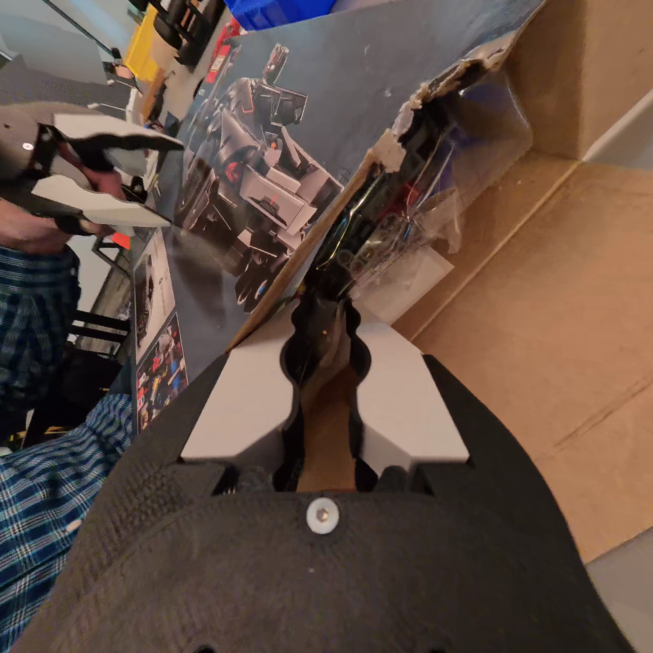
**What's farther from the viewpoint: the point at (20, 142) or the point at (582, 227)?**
The point at (20, 142).

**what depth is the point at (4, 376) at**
34.5 centimeters.

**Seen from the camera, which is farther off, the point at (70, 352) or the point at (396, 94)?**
The point at (70, 352).

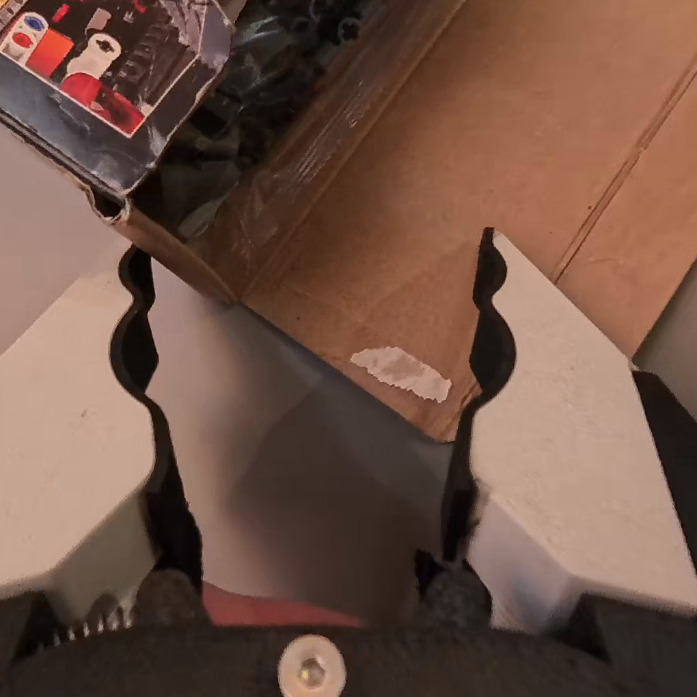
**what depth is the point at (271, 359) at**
15.5 centimeters.

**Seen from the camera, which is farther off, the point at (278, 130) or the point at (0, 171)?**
The point at (0, 171).

